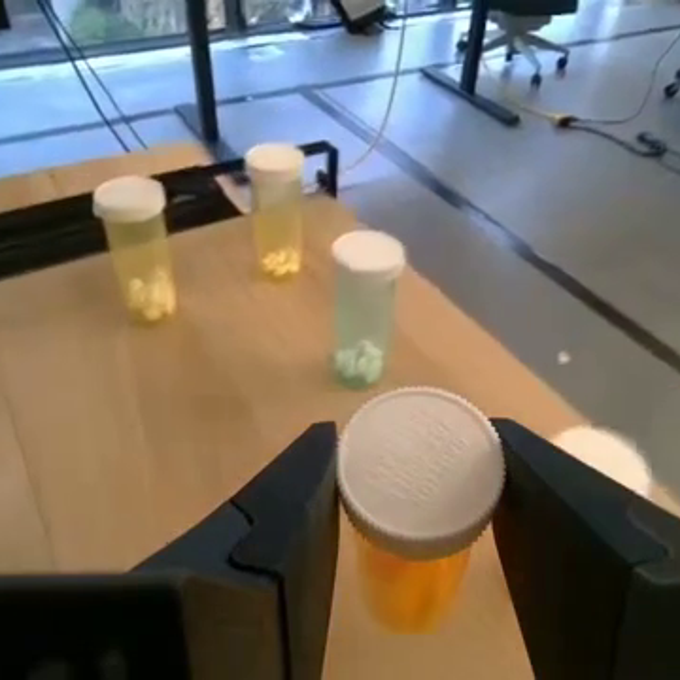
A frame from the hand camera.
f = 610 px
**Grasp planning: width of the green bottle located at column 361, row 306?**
2.3 centimeters

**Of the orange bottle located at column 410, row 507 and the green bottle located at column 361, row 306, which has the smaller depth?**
The orange bottle

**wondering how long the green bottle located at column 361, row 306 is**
6.5 centimeters

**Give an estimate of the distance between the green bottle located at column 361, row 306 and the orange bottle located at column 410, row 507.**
14.7 centimeters

